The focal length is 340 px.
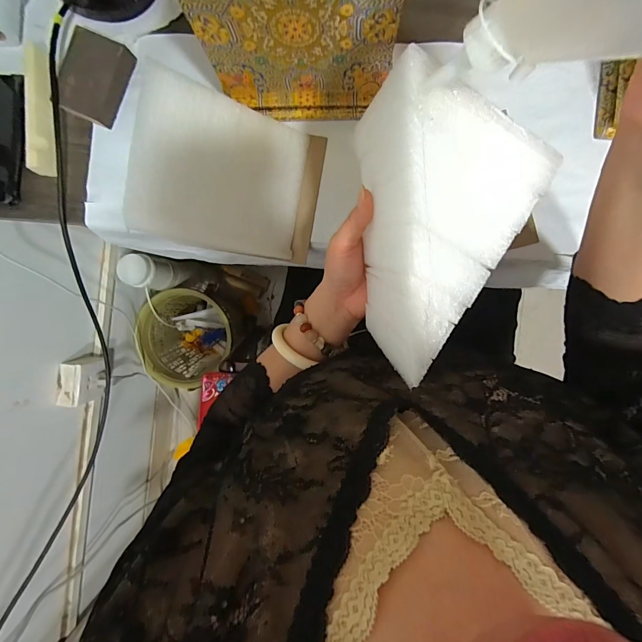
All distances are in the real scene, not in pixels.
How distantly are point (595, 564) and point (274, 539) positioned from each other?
6.49 inches

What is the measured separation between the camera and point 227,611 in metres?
0.179

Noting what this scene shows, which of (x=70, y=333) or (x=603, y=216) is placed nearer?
(x=603, y=216)

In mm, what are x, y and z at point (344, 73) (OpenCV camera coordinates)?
(25, -263, 343)

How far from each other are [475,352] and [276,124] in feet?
1.532

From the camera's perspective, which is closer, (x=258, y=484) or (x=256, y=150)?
(x=258, y=484)

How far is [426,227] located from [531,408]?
17.5 centimetres

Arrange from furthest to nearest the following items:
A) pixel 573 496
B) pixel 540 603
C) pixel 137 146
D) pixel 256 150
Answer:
pixel 256 150, pixel 137 146, pixel 573 496, pixel 540 603

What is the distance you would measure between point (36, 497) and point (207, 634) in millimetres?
734

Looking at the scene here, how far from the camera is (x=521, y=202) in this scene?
193mm

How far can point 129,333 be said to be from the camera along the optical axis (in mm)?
874

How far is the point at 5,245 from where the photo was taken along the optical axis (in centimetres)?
53.9

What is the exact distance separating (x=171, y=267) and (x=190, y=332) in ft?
0.991

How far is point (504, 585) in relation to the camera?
17.0 centimetres

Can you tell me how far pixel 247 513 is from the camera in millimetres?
212

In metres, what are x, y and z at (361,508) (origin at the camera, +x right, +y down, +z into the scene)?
(0.024, 0.109, 0.208)

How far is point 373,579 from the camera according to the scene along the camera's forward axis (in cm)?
17.3

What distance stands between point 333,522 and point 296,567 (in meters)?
0.028

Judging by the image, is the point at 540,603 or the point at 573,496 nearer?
the point at 540,603

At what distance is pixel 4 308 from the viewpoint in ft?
1.830

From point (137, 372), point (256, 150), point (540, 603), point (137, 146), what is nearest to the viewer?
point (540, 603)

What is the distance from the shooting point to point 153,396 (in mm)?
1025

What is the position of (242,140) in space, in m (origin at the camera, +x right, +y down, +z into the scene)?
(-0.087, -0.204, 0.369)
